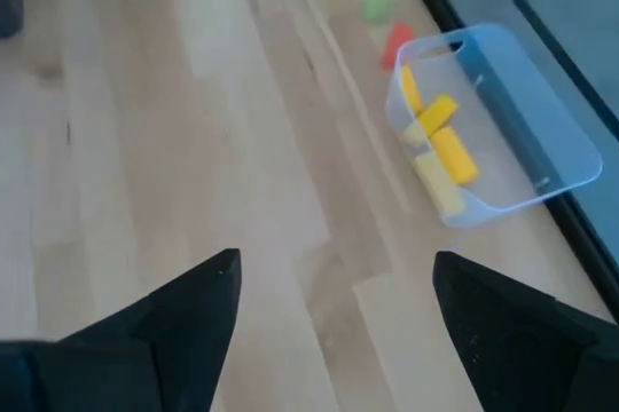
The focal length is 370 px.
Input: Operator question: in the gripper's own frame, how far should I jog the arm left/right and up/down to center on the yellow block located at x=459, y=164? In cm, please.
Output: To center the yellow block located at x=459, y=164 on the tool axis, the gripper moves 15.5 centimetres right and 4.1 centimetres down.
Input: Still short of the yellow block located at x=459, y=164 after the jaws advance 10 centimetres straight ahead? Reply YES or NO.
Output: YES
